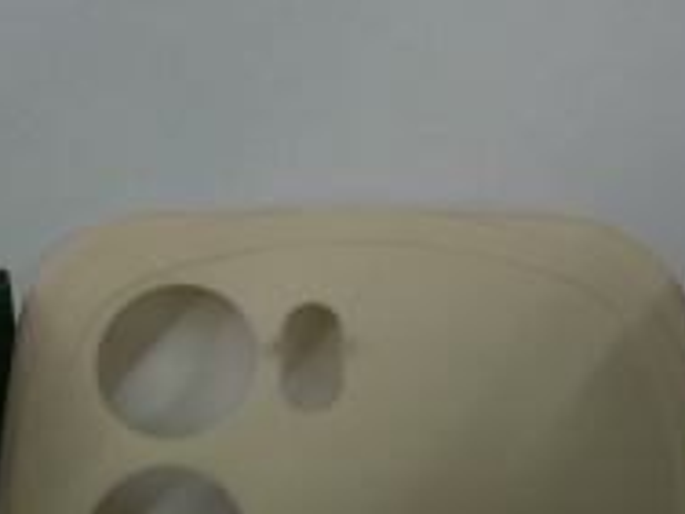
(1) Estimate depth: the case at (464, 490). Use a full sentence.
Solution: Relative to the camera, the case at (464, 490) sits at a depth of 8.2 cm.
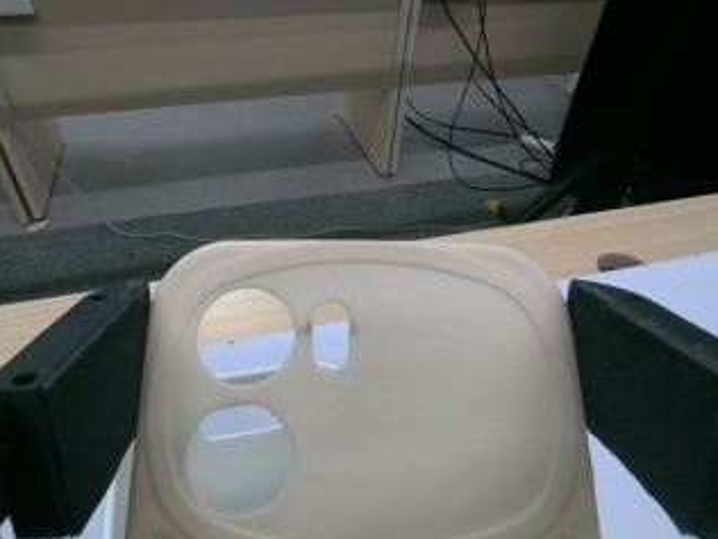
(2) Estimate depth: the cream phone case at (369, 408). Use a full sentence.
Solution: Relative to the camera, the cream phone case at (369, 408) sits at a depth of 8.9 cm.
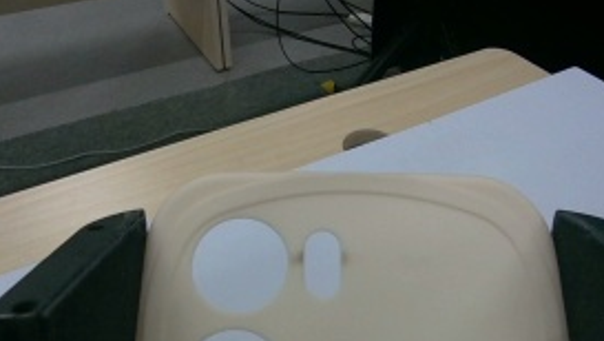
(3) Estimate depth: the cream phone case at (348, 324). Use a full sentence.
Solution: Relative to the camera, the cream phone case at (348, 324) sits at a depth of 8.4 cm.
